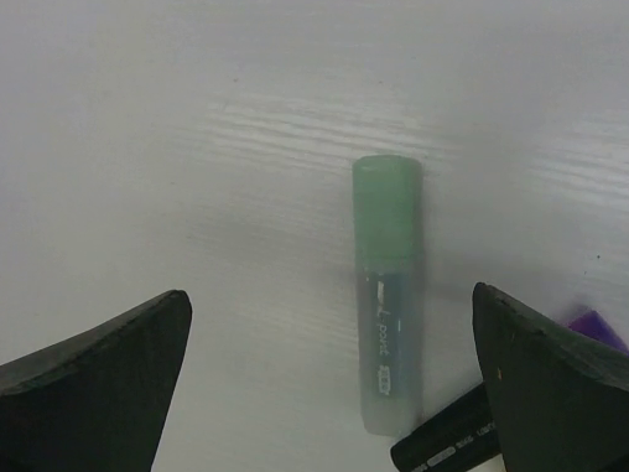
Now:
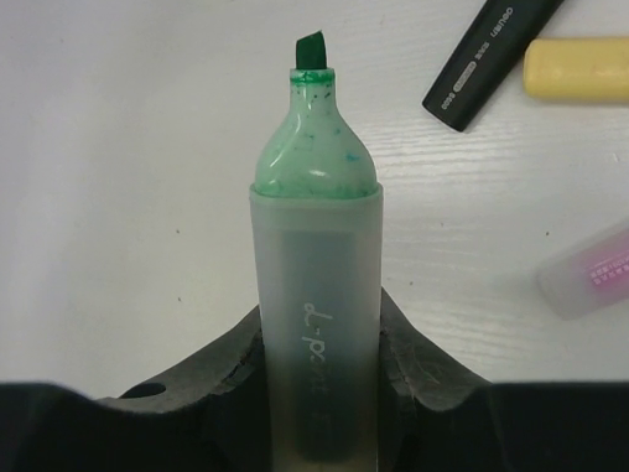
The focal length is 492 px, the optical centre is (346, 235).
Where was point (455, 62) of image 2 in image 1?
[433, 436]
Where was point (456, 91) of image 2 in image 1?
[429, 464]
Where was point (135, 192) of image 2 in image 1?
hidden
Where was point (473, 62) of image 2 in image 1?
[453, 448]
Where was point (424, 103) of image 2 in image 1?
[392, 452]
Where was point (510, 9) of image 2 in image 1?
hidden
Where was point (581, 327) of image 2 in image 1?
out of view
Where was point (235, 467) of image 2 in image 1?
on the gripper
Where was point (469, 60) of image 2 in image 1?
[449, 443]
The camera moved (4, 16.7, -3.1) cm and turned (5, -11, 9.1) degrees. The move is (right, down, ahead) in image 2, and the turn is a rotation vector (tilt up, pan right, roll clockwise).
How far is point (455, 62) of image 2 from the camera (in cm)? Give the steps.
Match in image 1: (433, 436)
Lens distortion: small
With the camera's turn undone = (433, 436) rotated by (-5, 11, -9.1) degrees = (579, 476)
Shift in y = 476 - 62 = 414 px
Pixels from centre = 476 - 235 = 241 px
Depth = (focal length · move down - pixels from centre · move ahead) / shift = (492 · 16.7 - 241 · (-3.1)) / 414 = (8216.4 - (-747.1)) / 414 = 8963.5 / 414 = 21.7 cm
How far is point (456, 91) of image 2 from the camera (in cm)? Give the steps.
Match in image 1: (429, 464)
Lens distortion: small
With the camera's turn undone = (429, 464) rotated by (-5, 11, -9.1) degrees = (581, 509)
Shift in y = 509 - 91 = 418 px
Pixels from centre = 509 - 235 = 274 px
Depth = (focal length · move down - pixels from centre · move ahead) / shift = (492 · 16.7 - 274 · (-3.1)) / 418 = (8216.4 - (-849.4)) / 418 = 9065.8 / 418 = 21.7 cm
